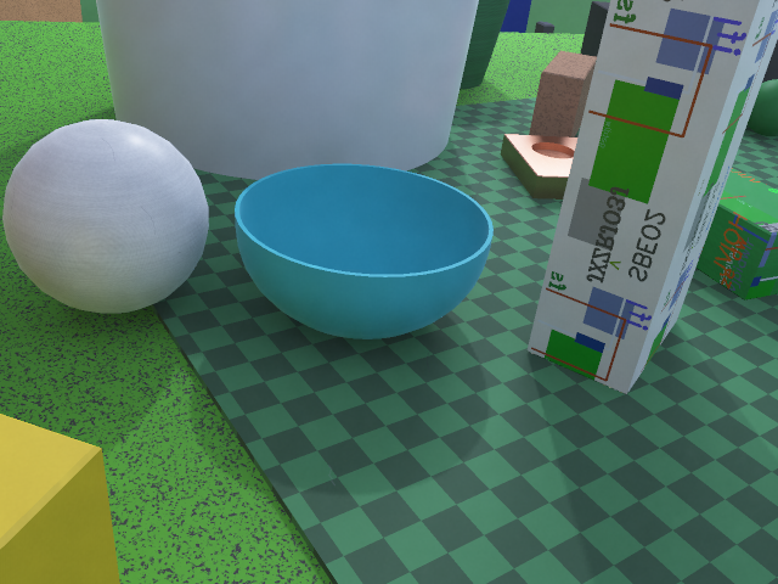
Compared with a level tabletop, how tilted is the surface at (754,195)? About 0 degrees.
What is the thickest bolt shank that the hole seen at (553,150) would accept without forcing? About 1.0in.
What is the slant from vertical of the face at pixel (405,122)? About 4 degrees.
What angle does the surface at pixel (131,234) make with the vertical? About 13 degrees.
